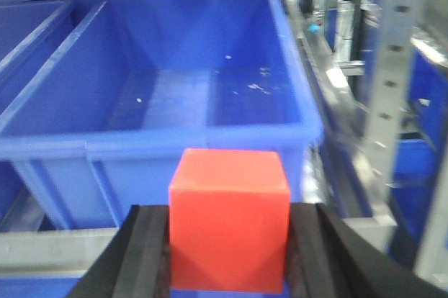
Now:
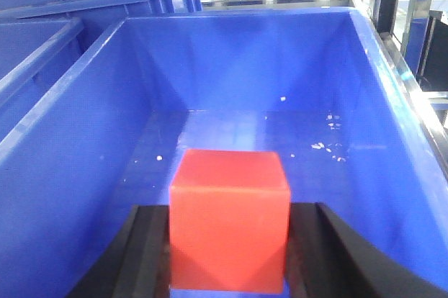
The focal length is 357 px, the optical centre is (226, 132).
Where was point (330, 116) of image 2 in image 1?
[262, 68]
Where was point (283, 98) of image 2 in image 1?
[228, 57]
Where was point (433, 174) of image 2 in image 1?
[294, 63]
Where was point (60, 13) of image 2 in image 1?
out of view
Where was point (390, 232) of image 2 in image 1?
[283, 110]
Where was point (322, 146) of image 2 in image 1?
[256, 87]
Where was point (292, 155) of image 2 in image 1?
[235, 92]
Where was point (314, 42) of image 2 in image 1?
[246, 13]
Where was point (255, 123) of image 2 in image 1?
[208, 75]
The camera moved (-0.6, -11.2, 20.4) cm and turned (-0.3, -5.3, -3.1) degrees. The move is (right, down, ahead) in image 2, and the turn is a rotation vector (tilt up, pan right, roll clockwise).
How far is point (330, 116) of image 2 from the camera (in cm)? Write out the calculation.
In image 1: (262, 68)
Lens distortion: small
With the camera's turn undone = (262, 68) rotated by (0.3, 5.3, 3.1) degrees = (299, 68)
Disparity in y = 68 - 116 = -48 px
Pixels from centre = 68 - 132 = -64 px
Depth = (focal length · move down - pixels from centre · move ahead) / disparity = (357 · (-11.2) - (-64) · 20.4) / (-48) = (-3998.4 - (-1305.6)) / (-48) = -2692.8 / (-48) = 56.1 cm
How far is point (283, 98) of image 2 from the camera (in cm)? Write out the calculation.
In image 1: (228, 57)
Lens distortion: small
With the camera's turn undone = (228, 57) rotated by (0.3, 5.3, 3.1) degrees = (265, 56)
Disparity in y = 56 - 98 = -42 px
Pixels from centre = 56 - 132 = -76 px
Depth = (focal length · move down - pixels from centre · move ahead) / disparity = (357 · (-11.2) - (-76) · 20.4) / (-42) = (-3998.4 - (-1550.4)) / (-42) = -2448 / (-42) = 58.3 cm
